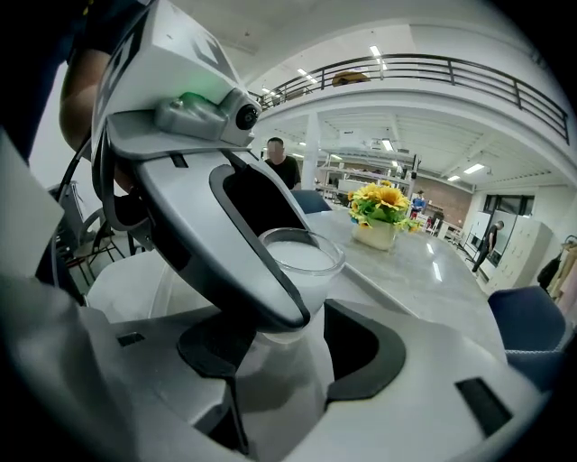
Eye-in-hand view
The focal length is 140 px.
The z-distance from the camera to the surface at (400,204) is 0.27 meters.
The camera's distance to the surface at (311,144) comes out to 2.70 meters.
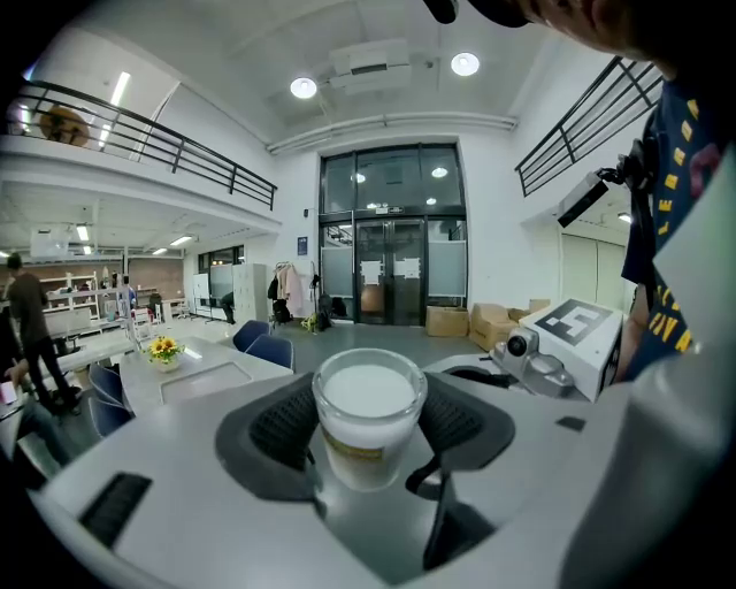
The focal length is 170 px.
The z-distance from the camera to the surface at (393,250) is 3.95 meters.
The camera's distance to the surface at (328,237) comes out to 4.30 meters.
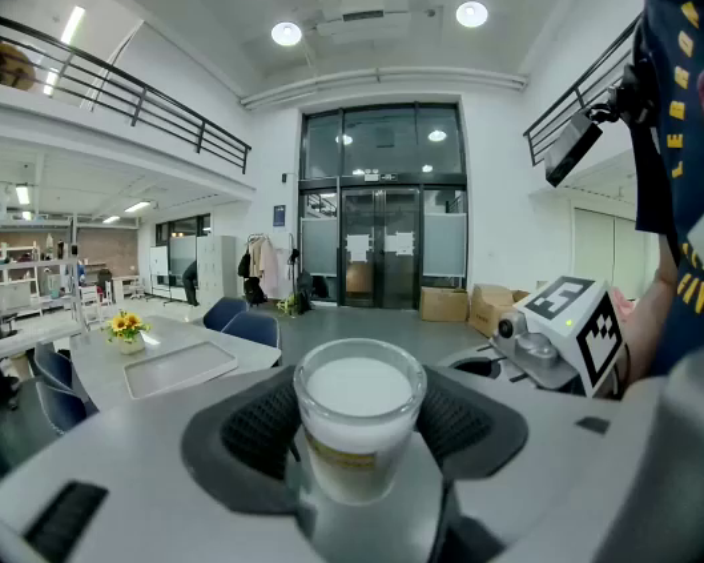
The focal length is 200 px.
The z-distance from the camera to the tray at pixel (178,366) is 0.59 meters.
The camera's distance to the surface at (348,204) comes out to 4.03 meters.
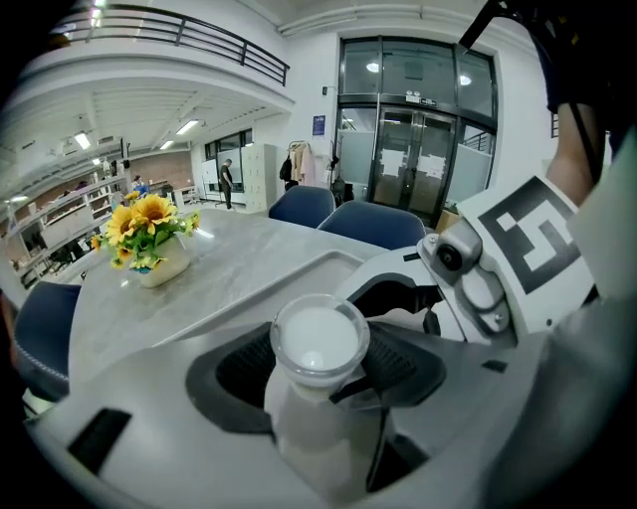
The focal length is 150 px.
The z-distance from the camera to the surface at (263,295) is 0.21 meters.
The camera's distance to the surface at (209,287) comes out to 0.24 meters.
